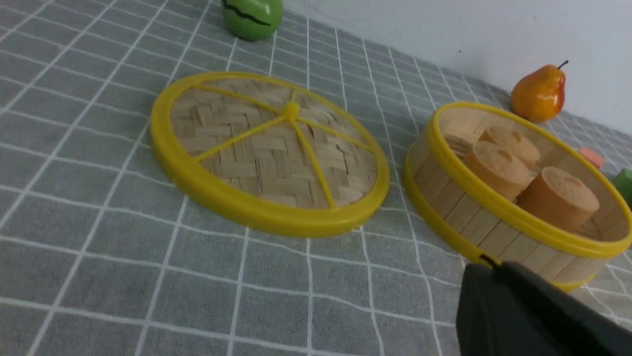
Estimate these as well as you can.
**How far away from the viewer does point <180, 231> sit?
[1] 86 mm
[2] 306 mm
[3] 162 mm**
[2]

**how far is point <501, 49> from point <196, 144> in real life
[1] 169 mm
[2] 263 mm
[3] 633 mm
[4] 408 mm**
[3]

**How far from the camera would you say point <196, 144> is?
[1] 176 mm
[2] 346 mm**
[2]

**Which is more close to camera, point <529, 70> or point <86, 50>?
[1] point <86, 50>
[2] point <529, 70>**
[1]

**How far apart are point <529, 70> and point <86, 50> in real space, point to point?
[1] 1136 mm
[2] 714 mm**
[2]

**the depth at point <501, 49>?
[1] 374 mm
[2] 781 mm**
[2]

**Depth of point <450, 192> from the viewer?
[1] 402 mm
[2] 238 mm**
[1]

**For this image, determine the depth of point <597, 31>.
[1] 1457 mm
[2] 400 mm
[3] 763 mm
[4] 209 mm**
[3]

